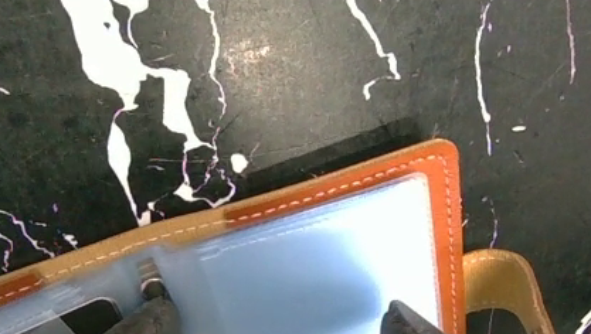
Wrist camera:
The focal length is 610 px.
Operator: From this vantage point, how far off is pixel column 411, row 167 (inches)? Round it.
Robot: 6
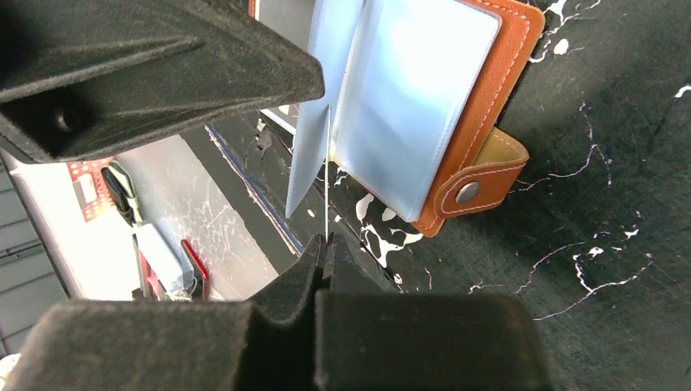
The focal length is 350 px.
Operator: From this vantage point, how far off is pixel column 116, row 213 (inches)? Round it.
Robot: 31
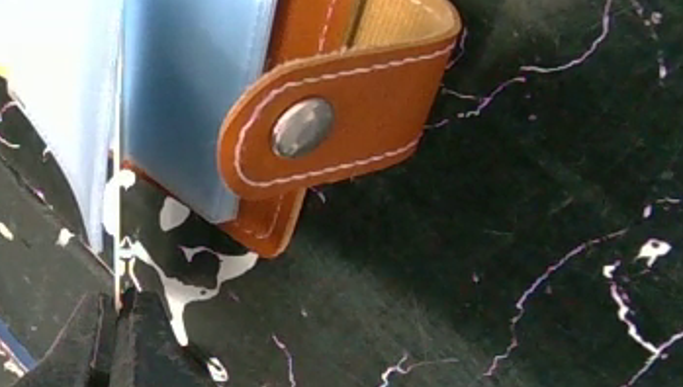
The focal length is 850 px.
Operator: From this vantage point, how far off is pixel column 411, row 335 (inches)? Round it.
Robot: 7
